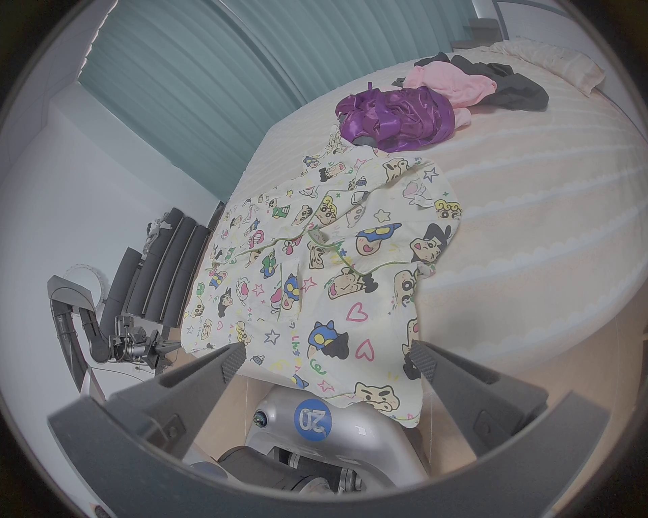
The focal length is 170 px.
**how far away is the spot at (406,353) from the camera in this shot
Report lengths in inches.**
5.6 in

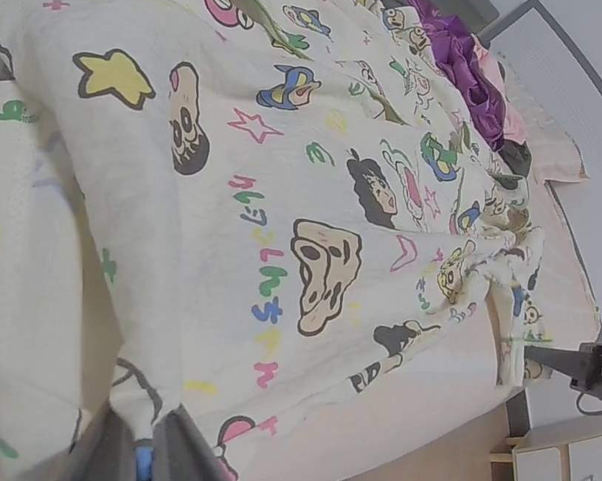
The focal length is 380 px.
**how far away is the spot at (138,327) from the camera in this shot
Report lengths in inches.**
3.2 in

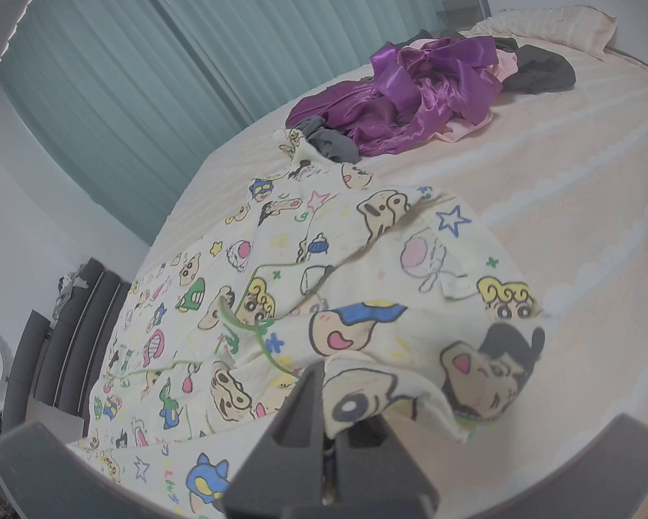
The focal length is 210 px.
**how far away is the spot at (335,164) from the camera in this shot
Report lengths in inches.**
8.7 in

